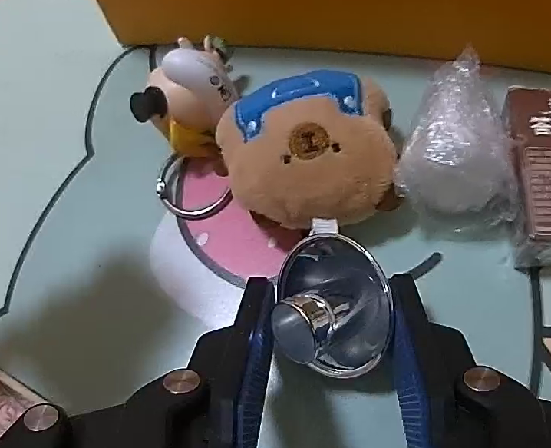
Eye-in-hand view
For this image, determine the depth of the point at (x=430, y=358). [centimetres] Close to 8.5 centimetres.
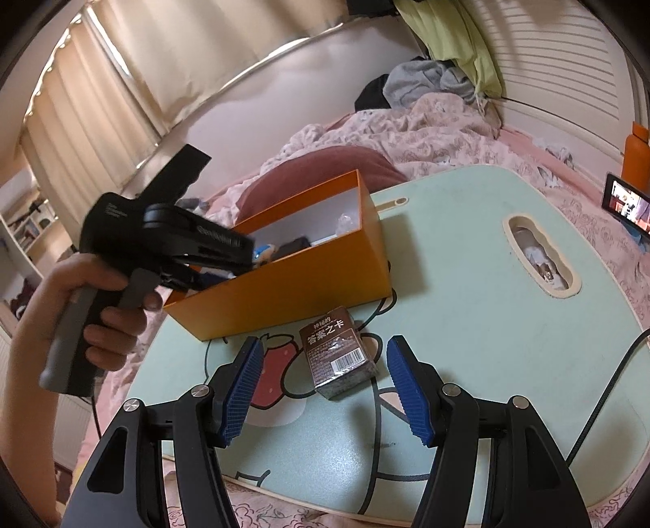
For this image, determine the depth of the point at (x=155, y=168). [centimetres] Close to 127.4 centimetres.
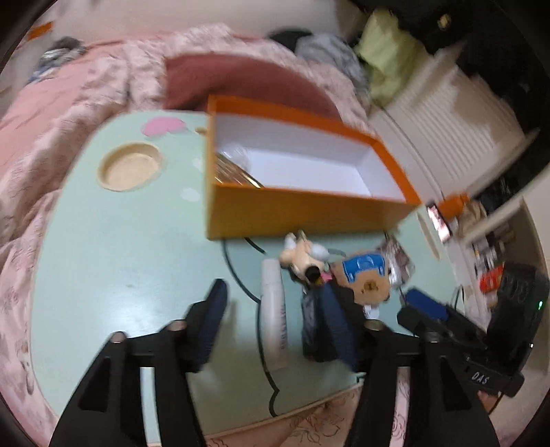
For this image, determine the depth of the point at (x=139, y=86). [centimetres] Close to 33.7 centimetres.
